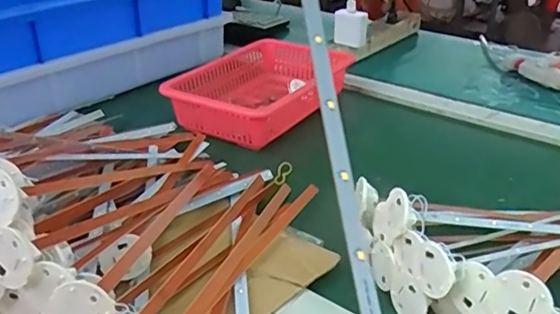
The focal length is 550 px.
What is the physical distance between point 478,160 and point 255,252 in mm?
361

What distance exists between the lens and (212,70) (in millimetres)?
768

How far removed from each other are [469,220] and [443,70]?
51.5 centimetres

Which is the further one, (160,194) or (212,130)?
(212,130)

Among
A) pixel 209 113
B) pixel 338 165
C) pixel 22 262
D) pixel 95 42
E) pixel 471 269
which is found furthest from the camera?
pixel 95 42

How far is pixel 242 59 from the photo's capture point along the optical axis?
814mm

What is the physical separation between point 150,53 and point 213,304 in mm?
536

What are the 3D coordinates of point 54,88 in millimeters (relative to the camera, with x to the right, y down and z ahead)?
(-315, -96, 760)

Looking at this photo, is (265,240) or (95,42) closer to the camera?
(265,240)

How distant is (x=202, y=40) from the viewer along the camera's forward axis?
92.0cm

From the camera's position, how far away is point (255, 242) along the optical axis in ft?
1.55

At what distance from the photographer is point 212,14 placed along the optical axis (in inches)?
36.40

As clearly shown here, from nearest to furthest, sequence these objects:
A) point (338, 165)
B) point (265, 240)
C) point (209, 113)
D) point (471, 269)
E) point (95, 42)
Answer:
1. point (338, 165)
2. point (471, 269)
3. point (265, 240)
4. point (209, 113)
5. point (95, 42)

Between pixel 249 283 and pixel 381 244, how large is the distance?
113mm

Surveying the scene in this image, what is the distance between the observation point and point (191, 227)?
51.3 centimetres

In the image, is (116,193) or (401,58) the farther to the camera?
(401,58)

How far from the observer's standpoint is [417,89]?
81.9 centimetres

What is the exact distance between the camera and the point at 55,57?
2.449 feet

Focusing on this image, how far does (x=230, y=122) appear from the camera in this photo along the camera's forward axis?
66.2cm

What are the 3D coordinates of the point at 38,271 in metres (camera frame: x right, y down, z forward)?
(-0.148, 0.070, 0.334)

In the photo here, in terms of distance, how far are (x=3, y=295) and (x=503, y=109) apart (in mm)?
652

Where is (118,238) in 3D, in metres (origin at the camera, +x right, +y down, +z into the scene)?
(-0.121, 0.061, 0.411)

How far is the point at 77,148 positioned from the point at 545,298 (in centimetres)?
39.9
